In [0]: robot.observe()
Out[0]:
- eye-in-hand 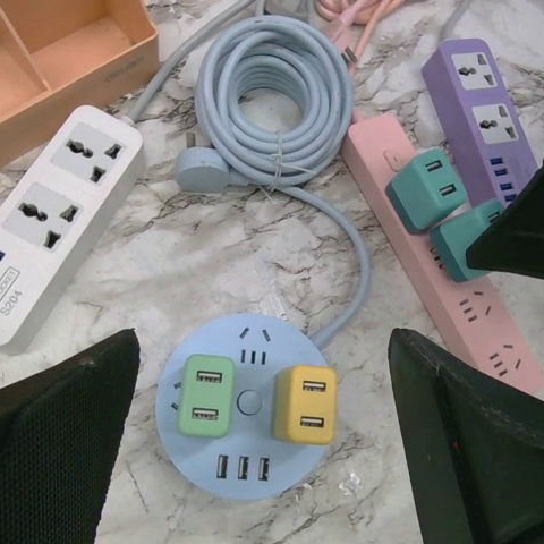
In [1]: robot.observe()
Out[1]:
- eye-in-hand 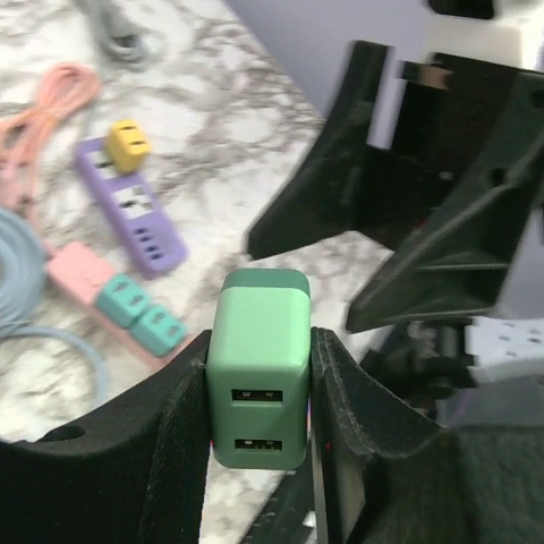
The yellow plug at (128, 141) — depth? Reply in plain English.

Roughly 48.9 cm.

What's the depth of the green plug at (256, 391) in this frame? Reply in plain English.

It's 12.1 cm away.

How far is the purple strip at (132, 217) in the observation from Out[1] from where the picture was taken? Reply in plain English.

It's about 51.2 cm away.

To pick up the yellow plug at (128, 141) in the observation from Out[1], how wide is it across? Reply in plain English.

4.3 cm

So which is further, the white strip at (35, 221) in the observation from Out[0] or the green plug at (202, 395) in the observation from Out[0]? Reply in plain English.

The white strip is deeper.

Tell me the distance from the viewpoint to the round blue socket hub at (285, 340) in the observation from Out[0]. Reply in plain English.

Estimated at 30.5 cm.

